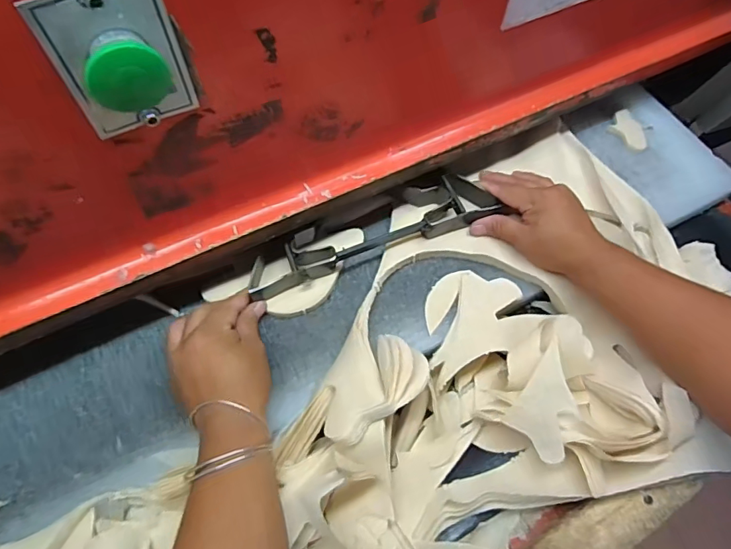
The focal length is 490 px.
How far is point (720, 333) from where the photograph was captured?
36.1 centimetres

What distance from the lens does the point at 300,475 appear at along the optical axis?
400 mm

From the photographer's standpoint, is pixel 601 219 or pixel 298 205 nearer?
pixel 298 205

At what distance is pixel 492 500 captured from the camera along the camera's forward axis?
0.407m

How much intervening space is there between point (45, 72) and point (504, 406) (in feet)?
1.303

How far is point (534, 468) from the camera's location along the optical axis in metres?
0.415

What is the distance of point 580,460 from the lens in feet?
1.315

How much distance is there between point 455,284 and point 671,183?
1.010 feet

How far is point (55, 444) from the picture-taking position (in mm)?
417

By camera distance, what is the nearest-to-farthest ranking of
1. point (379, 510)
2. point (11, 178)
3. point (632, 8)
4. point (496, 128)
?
point (11, 178) < point (379, 510) < point (496, 128) < point (632, 8)

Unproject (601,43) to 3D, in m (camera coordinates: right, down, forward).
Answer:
(0.348, -0.341, 0.691)

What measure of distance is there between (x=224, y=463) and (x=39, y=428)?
0.180 metres

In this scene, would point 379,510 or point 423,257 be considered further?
point 423,257

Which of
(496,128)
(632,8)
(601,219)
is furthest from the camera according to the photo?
(632,8)

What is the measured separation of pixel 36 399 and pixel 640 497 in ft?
1.668

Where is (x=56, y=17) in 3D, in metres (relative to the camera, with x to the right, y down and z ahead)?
(-0.142, -0.119, 0.218)

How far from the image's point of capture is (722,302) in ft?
1.248

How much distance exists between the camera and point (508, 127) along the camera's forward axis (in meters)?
0.481

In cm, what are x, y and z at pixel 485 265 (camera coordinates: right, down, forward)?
(12.5, -1.1, 50.4)

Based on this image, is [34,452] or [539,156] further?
[539,156]

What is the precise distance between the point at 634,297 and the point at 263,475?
33.3 cm

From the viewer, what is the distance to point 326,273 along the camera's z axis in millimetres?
476

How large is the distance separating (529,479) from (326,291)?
0.780 feet
